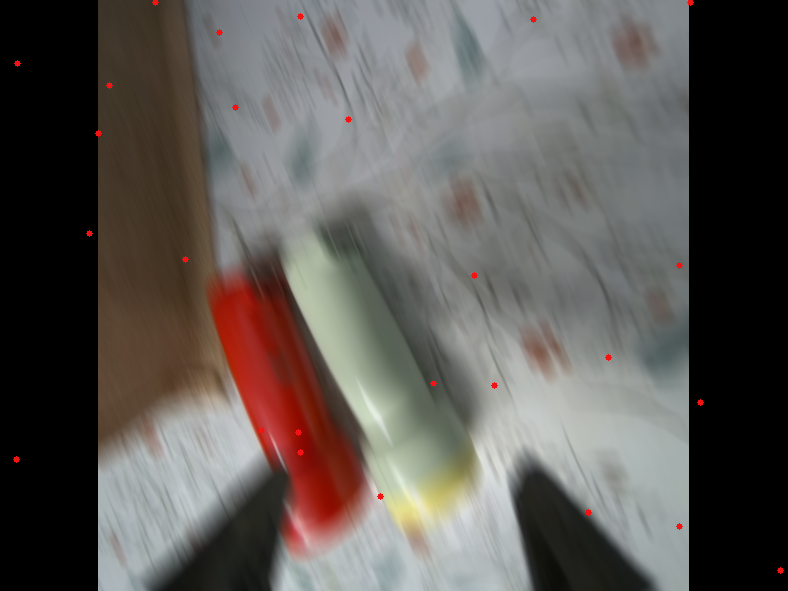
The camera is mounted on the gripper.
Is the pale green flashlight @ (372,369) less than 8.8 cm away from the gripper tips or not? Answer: yes
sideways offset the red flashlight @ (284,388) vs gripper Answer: left by 6 cm
